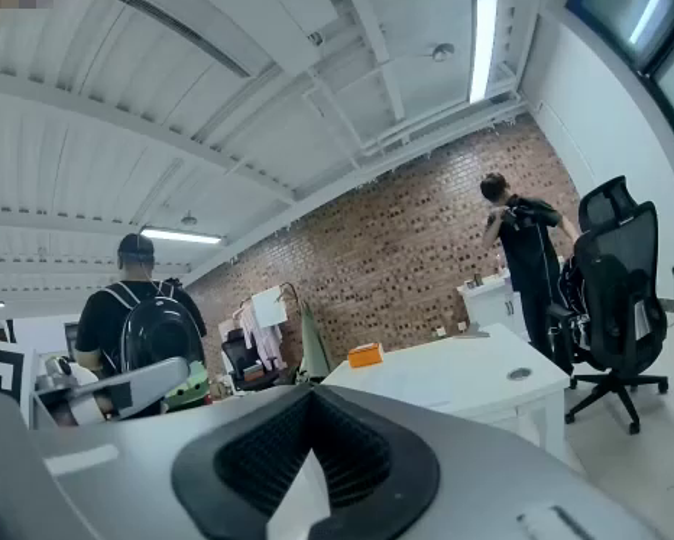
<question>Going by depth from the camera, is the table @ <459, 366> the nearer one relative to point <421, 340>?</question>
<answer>yes</answer>
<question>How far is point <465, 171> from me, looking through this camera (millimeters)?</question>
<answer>2280 mm, roughly.</answer>
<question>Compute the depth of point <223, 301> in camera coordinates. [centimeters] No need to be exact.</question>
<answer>It's 375 cm away.</answer>
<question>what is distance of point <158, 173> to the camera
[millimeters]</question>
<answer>1755 mm from the camera.</answer>
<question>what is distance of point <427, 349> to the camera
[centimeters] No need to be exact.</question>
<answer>Its depth is about 89 cm.</answer>
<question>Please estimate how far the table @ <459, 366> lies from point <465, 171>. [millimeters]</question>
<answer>Just about 2469 mm.</answer>
